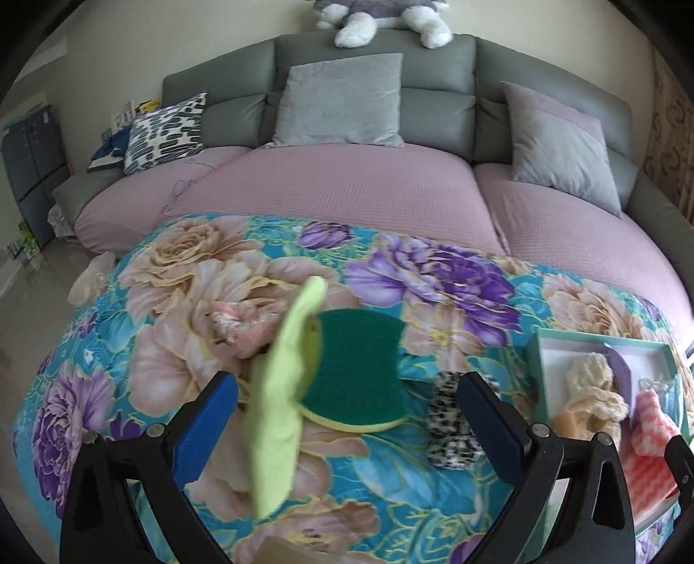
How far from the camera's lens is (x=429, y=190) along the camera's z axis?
0.451 metres

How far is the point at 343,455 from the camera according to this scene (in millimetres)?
171

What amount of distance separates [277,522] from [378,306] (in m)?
0.216

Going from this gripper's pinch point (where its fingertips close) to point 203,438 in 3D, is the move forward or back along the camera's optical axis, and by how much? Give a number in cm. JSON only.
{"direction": "back", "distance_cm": 5.8}

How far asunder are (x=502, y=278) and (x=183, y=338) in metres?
0.372

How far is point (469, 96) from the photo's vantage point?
0.641m

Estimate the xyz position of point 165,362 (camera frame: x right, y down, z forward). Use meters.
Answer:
(-0.183, 0.064, 0.220)

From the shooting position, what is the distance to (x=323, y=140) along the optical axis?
0.650 metres

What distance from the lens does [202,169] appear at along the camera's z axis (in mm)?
693

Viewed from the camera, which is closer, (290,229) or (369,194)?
(290,229)

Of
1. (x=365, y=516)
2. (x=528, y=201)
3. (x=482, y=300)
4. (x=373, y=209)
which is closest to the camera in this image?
(x=365, y=516)

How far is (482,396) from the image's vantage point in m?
0.085

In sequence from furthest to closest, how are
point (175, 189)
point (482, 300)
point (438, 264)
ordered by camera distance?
point (175, 189), point (438, 264), point (482, 300)

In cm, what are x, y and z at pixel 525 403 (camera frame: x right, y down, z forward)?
(16.0, 9.3, 18.4)

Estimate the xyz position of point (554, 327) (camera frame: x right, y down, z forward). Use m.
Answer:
(0.238, 0.032, 0.234)

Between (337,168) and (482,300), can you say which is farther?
(337,168)

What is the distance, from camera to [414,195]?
17.30 inches

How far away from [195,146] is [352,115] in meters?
0.673

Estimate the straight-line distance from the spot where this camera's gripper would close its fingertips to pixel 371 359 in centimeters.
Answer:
6.7

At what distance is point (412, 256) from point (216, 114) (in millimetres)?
1098

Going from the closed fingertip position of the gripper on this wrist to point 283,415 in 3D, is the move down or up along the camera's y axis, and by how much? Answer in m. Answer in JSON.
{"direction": "down", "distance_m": 0.045}

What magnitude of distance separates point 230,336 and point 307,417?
9.6 cm

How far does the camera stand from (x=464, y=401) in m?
0.097

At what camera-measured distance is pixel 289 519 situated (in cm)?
13.9

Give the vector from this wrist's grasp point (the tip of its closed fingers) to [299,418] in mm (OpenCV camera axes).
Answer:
(-33, 51, 46)

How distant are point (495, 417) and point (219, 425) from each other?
0.100 meters

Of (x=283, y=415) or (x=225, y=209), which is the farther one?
(x=225, y=209)
